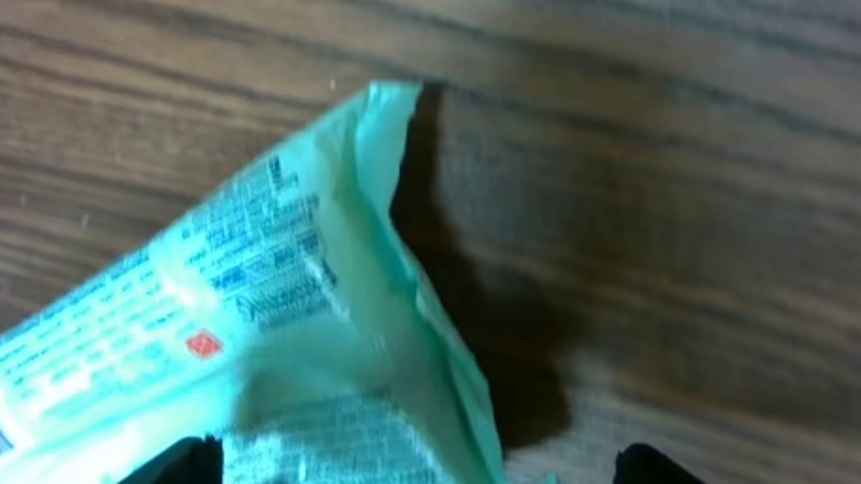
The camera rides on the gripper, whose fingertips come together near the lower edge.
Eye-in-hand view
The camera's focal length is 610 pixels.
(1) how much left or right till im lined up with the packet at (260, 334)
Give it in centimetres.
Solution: Left: 3 cm.
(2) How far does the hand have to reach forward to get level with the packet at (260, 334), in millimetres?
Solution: 15 mm.
